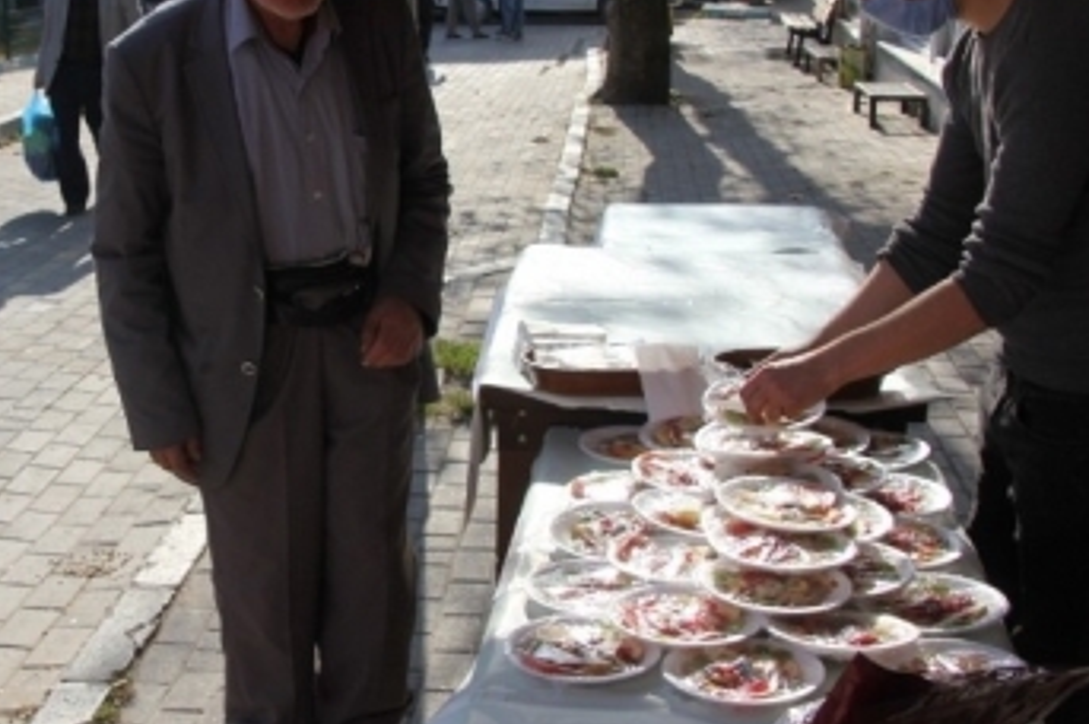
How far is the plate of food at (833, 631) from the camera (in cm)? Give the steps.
Edges: (782, 640), (916, 626)
Actual span ≈ 22.2 cm
Span in the image = √((916 - 782)² + (640 - 626)²) = 135 px
Focal length ≈ 1580 px
Distance from the camera = focal length × actual span / span in the image = 1580 × 22.2 / 135 = 259.8 cm
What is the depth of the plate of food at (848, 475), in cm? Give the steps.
Edges: (816, 464), (888, 473)
Actual span ≈ 14.7 cm
Span in the image = √((888 - 816)² + (473 - 464)²) = 73 px
Distance from the camera = focal length × actual span / span in the image = 1580 × 14.7 / 73 = 318.2 cm
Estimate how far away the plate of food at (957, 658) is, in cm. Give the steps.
Edges: (869, 657), (1018, 657)
Actual span ≈ 23.6 cm
Span in the image = 1018 - 869 = 149 px
Distance from the camera = focal length × actual span / span in the image = 1580 × 23.6 / 149 = 250.3 cm
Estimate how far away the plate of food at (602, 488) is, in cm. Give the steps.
Edges: (567, 487), (638, 486)
Actual span ≈ 14.5 cm
Span in the image = √((638 - 567)² + (487 - 486)²) = 71 px
Distance from the camera = focal length × actual span / span in the image = 1580 × 14.5 / 71 = 322.7 cm
